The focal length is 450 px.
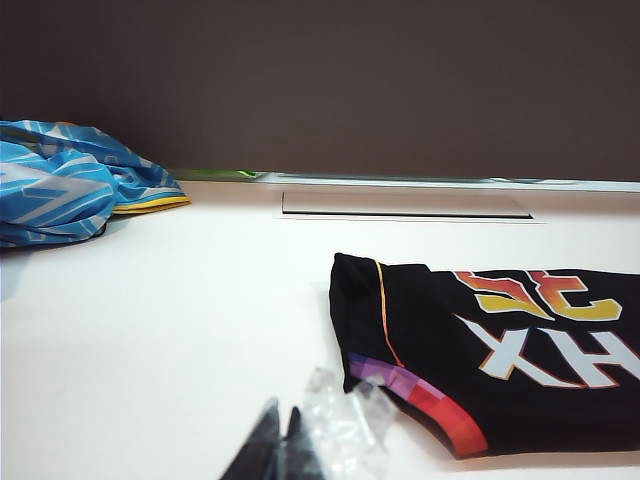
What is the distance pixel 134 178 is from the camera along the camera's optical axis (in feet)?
2.11

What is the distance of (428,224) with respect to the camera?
641 millimetres

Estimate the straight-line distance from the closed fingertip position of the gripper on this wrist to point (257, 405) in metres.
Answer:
0.24

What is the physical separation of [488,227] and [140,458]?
0.52 m

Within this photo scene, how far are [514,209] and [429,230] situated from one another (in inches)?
7.20

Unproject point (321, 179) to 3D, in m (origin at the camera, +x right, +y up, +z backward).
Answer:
(-0.012, 0.108, -0.792)

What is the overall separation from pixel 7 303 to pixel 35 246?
12.0 cm

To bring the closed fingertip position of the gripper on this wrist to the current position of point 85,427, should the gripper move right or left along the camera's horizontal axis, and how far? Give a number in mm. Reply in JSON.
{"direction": "left", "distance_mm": 150}

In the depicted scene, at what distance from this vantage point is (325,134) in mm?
727

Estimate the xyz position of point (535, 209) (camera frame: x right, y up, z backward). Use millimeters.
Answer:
(327, 50, -721)

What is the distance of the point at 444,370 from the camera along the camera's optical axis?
13.40 inches

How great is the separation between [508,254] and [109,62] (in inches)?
24.04

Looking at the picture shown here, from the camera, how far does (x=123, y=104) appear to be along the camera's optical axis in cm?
68.8

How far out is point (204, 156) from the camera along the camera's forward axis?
738 mm

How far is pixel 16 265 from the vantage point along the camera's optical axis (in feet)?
1.57

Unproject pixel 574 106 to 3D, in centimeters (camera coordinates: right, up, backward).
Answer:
(39.0, 21.4, -72.4)

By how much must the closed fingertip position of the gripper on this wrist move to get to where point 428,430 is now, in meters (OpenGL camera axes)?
(0.078, -0.091, -0.217)

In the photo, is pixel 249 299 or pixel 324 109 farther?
pixel 324 109

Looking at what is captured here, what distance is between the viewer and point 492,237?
613 mm

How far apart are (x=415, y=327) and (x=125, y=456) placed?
237 mm

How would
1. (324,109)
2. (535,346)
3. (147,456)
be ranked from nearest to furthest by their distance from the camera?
1. (147,456)
2. (535,346)
3. (324,109)

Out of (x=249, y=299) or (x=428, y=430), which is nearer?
(x=428, y=430)

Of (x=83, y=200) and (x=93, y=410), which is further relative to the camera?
(x=83, y=200)

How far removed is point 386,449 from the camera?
295mm

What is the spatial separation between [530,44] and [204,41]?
0.47 meters

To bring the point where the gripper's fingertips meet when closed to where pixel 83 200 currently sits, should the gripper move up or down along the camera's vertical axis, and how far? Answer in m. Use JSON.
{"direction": "up", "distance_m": 0.085}

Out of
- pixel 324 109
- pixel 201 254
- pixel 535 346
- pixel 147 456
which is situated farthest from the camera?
pixel 324 109
